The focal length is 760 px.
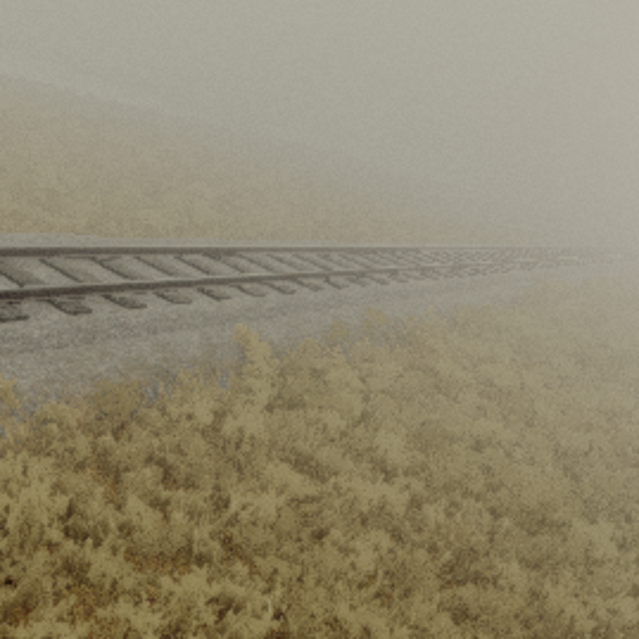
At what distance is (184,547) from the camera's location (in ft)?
23.5

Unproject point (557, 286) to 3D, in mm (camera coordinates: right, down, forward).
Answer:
(8346, -1135, 27153)

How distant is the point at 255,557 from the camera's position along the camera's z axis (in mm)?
6887

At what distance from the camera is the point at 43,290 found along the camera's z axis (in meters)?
10.2

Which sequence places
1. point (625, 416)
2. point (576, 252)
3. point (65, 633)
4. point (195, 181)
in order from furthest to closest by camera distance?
point (576, 252) → point (195, 181) → point (625, 416) → point (65, 633)

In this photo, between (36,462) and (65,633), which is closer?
(65,633)

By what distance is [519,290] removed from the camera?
83.7 ft

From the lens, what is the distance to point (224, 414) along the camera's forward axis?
1039 centimetres

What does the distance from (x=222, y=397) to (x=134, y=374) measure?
1386mm

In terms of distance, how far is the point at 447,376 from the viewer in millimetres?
13871

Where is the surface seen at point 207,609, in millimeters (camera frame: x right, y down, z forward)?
(-888, 2296, 5908)

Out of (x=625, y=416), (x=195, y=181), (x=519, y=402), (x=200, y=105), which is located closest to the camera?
(x=519, y=402)

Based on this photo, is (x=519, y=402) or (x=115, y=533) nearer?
(x=115, y=533)

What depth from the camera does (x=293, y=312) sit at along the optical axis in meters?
14.3

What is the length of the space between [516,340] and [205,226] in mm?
7964

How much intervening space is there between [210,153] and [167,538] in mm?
31121

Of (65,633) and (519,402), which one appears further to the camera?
(519,402)

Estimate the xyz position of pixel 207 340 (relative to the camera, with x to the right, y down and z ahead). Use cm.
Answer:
(-170, 34, 1141)

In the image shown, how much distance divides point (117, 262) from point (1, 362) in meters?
4.72

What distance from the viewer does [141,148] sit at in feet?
101

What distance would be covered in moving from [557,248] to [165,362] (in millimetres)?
34230

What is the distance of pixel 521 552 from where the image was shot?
8560mm

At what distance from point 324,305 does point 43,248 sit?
5.67m
